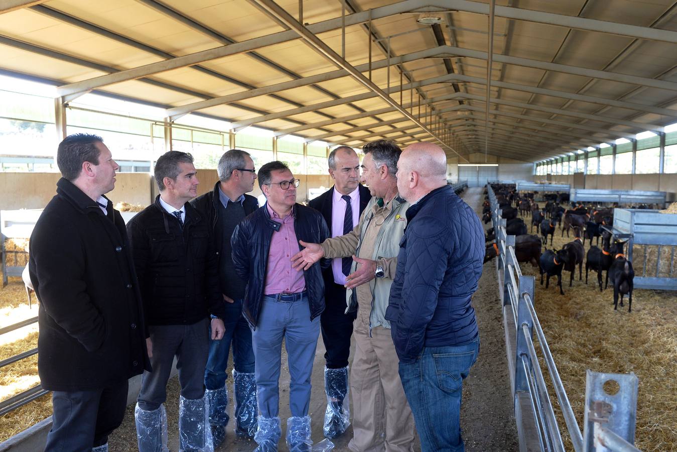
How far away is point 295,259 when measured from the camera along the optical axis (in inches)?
119

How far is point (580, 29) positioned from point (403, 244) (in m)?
8.18

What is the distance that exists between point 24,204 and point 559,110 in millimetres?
17396

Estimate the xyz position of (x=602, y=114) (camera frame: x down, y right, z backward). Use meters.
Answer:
(-4.38, 10.35, -19.12)

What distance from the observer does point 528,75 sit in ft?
48.5

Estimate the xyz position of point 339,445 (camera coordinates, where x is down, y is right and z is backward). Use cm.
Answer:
(147, 1, -326)

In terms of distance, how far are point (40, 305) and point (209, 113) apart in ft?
47.7

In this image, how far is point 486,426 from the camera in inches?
140

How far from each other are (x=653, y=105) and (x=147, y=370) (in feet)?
60.3

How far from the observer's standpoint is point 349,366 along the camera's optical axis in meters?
4.63

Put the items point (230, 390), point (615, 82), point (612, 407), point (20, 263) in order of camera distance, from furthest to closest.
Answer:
point (615, 82) > point (20, 263) > point (230, 390) > point (612, 407)

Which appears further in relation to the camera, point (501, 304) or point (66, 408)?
point (501, 304)

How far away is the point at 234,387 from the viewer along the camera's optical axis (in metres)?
3.60

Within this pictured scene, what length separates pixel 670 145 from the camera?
19.2 m

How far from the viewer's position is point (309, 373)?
3180mm

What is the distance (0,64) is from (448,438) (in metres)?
10.3

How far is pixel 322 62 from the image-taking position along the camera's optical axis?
12.8 m

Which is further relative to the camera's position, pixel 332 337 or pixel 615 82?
pixel 615 82

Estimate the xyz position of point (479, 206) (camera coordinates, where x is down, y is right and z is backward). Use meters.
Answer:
(-1.06, 7.49, -26.00)

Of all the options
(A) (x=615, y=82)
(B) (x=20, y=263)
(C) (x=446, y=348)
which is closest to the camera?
(C) (x=446, y=348)

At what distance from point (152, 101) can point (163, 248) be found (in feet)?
39.3

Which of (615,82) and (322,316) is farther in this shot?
(615,82)

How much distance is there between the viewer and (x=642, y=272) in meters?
8.24
